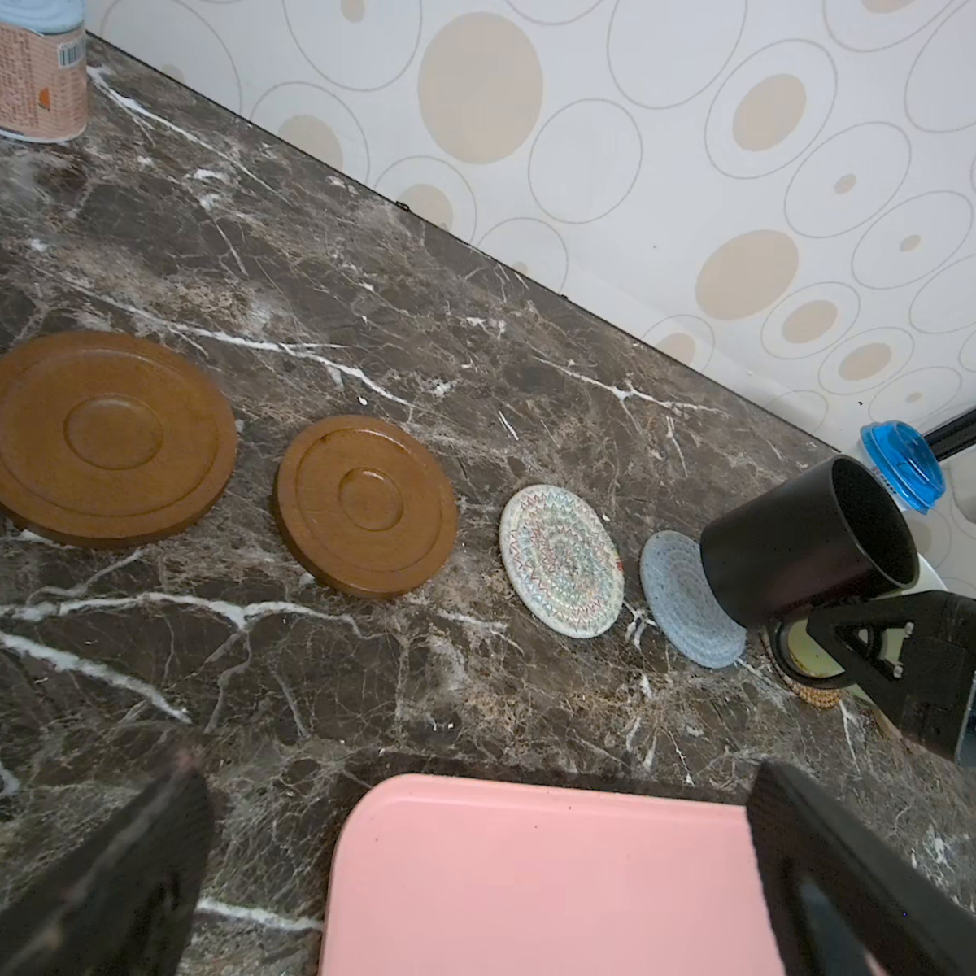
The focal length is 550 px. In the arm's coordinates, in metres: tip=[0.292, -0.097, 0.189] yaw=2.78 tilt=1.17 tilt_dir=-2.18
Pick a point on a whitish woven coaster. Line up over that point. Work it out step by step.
Whitish woven coaster: at (559, 559)
Spot straight below the gripper: (255, 864)
Gap right in the image: about 0.160 m
Gap up in the image: about 0.171 m
Image right, in the arm's axes = (cos(yaw), sin(yaw)) = (cos(2.78), sin(2.78)) = (-0.935, 0.354)
Image up, in the arm's axes = (-sin(yaw), cos(yaw)) = (-0.354, -0.935)
Move = gap right * image right + gap up * image up = 0.160 * (-0.935, 0.354) + 0.171 * (-0.354, -0.935) = (-0.210, -0.103) m
New position = tip + move = (0.292, -0.097) + (-0.210, -0.103) = (0.082, -0.200) m
Distance to move = sqrt((-0.210)^2 + (-0.103)^2) = 0.234 m
Lined up before the move (within 0.02 m)? 0.234 >= 0.02, so no
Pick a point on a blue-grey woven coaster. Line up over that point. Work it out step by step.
Blue-grey woven coaster: at (681, 607)
Spot straight below the gripper: (255, 864)
Gap right in the image: about 0.276 m
Gap up in the image: about 0.163 m
Image right, in the arm's axes = (cos(yaw), sin(yaw)) = (cos(2.78), sin(2.78)) = (-0.935, 0.354)
Image up, in the arm's axes = (-sin(yaw), cos(yaw)) = (-0.354, -0.935)
Move = gap right * image right + gap up * image up = 0.276 * (-0.935, 0.354) + 0.163 * (-0.354, -0.935) = (-0.316, -0.055) m
New position = tip + move = (0.292, -0.097) + (-0.316, -0.055) = (-0.024, -0.152) m
Distance to move = sqrt((-0.316)^2 + (-0.055)^2) = 0.321 m
Lined up before the move (within 0.02 m)? 0.321 >= 0.02, so no
